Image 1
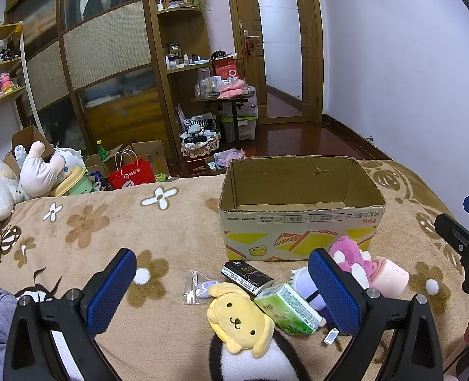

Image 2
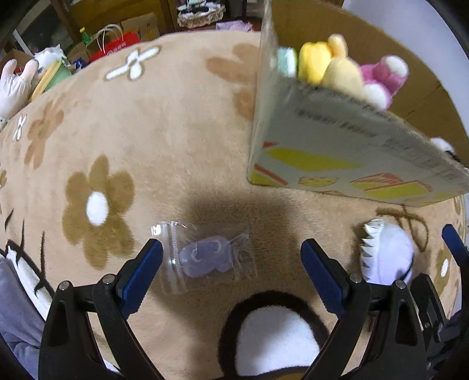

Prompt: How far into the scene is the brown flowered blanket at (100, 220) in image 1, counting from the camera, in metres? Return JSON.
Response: {"answer_m": 0.427}

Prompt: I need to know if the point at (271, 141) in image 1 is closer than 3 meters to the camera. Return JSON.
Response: {"answer": true}

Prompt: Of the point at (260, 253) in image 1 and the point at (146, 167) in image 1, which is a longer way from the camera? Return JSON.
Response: {"answer": "point at (146, 167) in image 1"}

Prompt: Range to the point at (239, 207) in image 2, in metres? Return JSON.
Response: {"answer_m": 0.146}

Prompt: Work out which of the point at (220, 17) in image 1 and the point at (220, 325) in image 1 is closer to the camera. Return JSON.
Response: {"answer": "point at (220, 325) in image 1"}

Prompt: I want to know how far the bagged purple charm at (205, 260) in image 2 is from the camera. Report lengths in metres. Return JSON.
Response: {"answer_m": 0.134}

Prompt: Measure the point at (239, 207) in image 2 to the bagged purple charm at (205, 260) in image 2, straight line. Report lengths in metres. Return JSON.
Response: {"answer_m": 0.051}

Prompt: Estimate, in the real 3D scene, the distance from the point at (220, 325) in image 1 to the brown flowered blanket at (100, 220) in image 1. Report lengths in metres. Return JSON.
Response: {"answer_m": 0.395}

